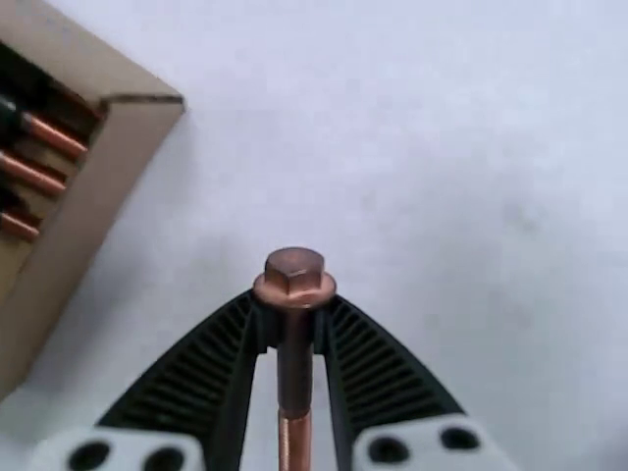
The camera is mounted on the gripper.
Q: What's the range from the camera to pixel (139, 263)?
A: Approximately 17.7 cm.
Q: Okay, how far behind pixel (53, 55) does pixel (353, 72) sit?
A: 4.2 cm, approximately.
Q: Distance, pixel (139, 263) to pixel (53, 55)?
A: It comes to 8.7 cm.
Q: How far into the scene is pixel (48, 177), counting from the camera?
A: I'd say 15.7 cm.
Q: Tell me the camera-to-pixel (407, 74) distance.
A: 15.1 cm from the camera.
